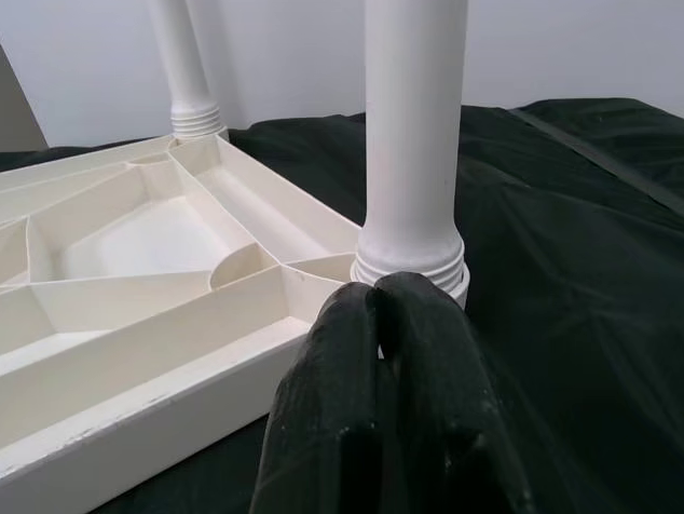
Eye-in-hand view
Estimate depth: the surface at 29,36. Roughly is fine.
42 cm
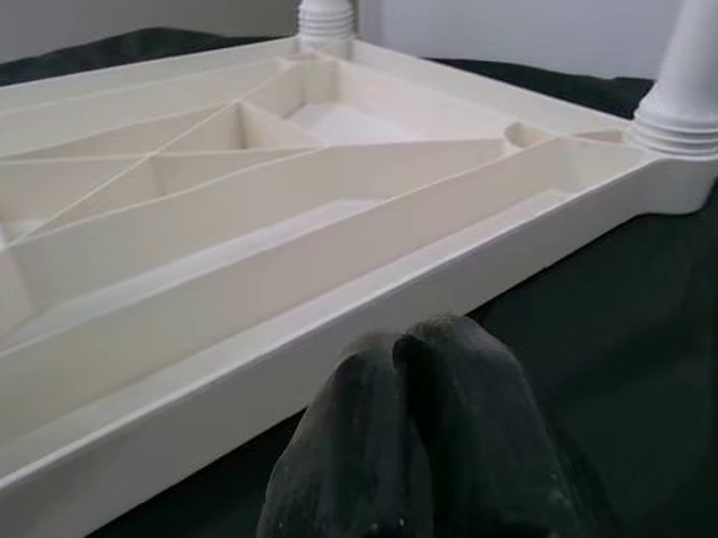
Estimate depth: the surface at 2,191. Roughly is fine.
25 cm
